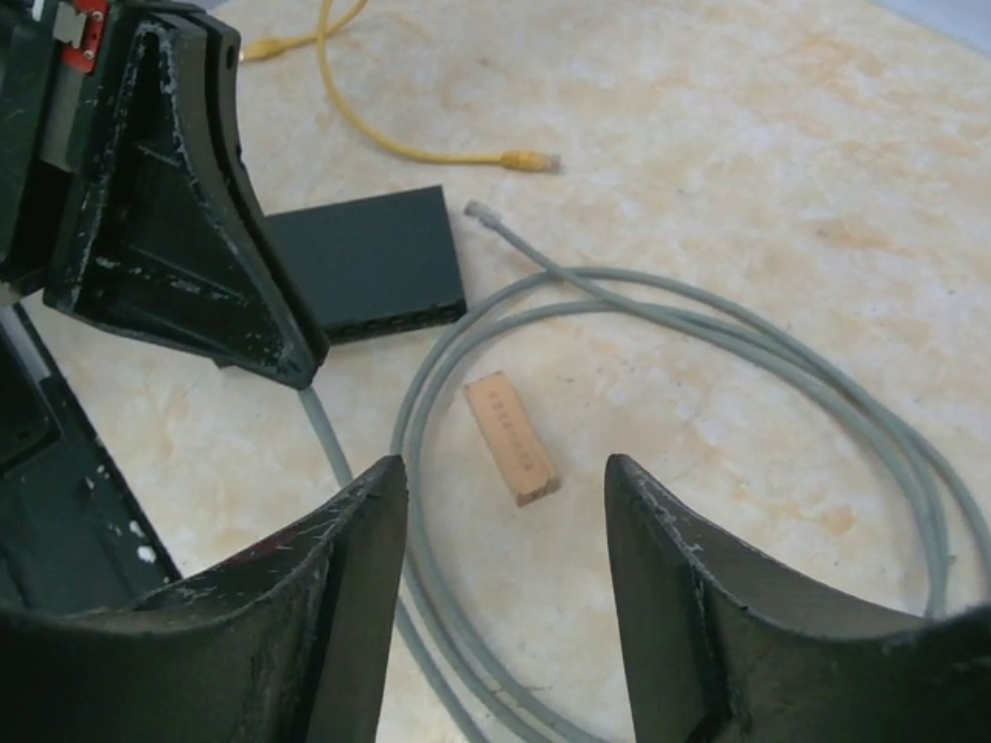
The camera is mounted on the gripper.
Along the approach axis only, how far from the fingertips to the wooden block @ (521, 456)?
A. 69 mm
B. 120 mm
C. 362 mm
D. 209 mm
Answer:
B
